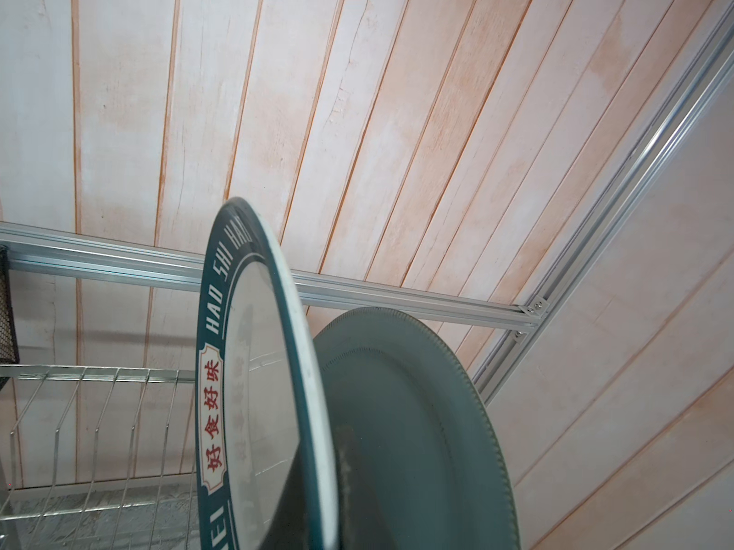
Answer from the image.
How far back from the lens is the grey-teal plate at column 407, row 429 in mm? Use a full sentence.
The camera depth at the grey-teal plate at column 407, row 429 is 185 mm.
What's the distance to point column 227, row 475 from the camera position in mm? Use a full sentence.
Along the camera's viewing axis, point column 227, row 475 is 184 mm out.
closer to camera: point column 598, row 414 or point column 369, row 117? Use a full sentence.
In the depth comparison of point column 598, row 414 and point column 369, row 117, the closer one is point column 369, row 117.
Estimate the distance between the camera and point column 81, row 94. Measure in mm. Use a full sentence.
Seen from the camera, point column 81, row 94 lies at a depth of 243 mm.
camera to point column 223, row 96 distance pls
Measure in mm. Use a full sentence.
Point column 223, row 96 has a depth from the camera of 291 mm.
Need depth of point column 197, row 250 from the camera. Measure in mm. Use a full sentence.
Point column 197, row 250 appears at a camera distance of 347 mm.
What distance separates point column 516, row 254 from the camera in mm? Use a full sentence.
The camera's distance to point column 516, row 254 comes out to 557 mm.
